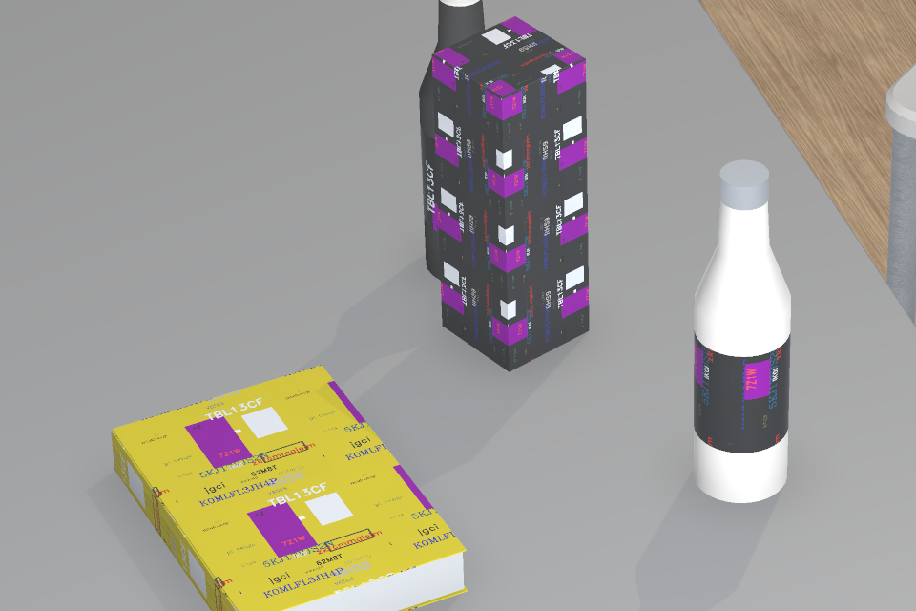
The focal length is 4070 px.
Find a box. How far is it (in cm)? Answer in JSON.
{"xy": [511, 192], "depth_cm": 261.9}
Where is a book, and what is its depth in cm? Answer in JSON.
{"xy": [287, 502], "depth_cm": 253.9}
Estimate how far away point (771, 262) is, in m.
2.497
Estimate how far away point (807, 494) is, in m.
2.584
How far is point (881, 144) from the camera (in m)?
4.449
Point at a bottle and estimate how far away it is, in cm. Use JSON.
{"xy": [741, 349], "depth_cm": 250.8}
